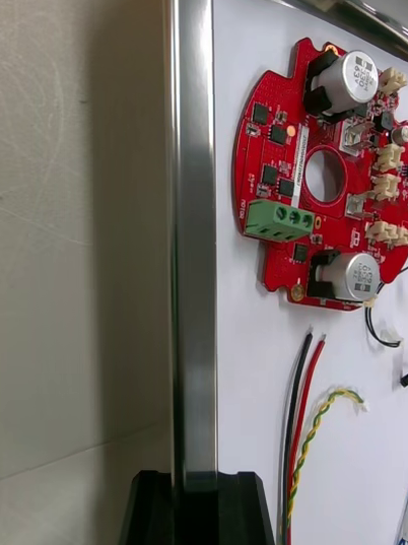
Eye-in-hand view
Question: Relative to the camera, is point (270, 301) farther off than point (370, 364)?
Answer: no

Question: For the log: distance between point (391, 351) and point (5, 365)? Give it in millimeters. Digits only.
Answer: 167

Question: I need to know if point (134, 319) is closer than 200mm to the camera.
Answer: yes

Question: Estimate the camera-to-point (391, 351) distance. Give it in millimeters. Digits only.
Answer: 189

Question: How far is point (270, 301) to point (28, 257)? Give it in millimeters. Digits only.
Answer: 80

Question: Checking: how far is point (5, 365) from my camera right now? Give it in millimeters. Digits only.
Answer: 93

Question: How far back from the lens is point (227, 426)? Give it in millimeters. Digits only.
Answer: 131

